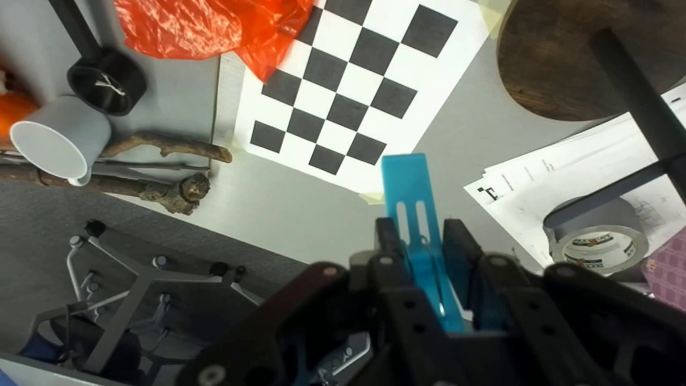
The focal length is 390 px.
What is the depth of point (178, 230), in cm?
209.1
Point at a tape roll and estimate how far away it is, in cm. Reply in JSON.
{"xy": [602, 221], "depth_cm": 45.3}
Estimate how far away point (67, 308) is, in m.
1.963
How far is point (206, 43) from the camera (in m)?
0.403
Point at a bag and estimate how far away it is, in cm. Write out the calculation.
Location: (182, 27)
Endpoints: (125, 41), (292, 41)
Span in pixels = 292 - 125 = 167 px
Actual span ≈ 18.3 cm
Distance from the camera = focal length · actual span / span in pixels = 390 · 18.3 / 167 = 42.7 cm
